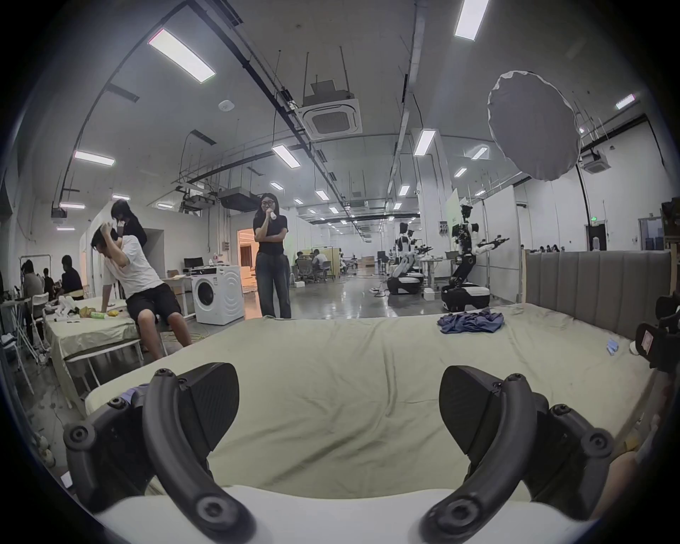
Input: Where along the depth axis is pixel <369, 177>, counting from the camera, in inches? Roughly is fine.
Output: Depth: 332 inches.
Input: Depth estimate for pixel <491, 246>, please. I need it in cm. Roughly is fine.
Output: About 223 centimetres.
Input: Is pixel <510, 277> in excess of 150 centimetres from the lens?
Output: Yes.
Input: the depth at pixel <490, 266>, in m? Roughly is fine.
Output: 3.02 metres from the camera.
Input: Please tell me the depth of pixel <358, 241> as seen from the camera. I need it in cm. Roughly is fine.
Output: Roughly 836 centimetres from the viewpoint.
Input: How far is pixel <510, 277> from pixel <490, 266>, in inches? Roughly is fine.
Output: I'd say 27 inches.
